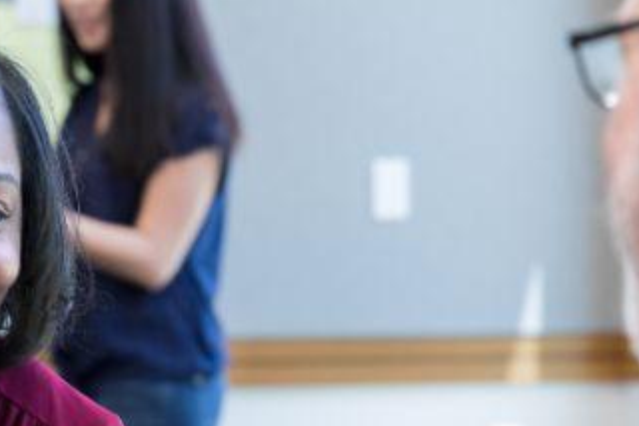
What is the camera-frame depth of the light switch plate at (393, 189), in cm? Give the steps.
Edges: (390, 155), (390, 223)
Physical span across the line of sight ≈ 15.6 cm
Span in pixels = 223 - 155 = 68 px
Focal length ≈ 2280 px
Depth = focal length × physical span / span in pixels = 2280 × 15.6 / 68 = 523.1 cm
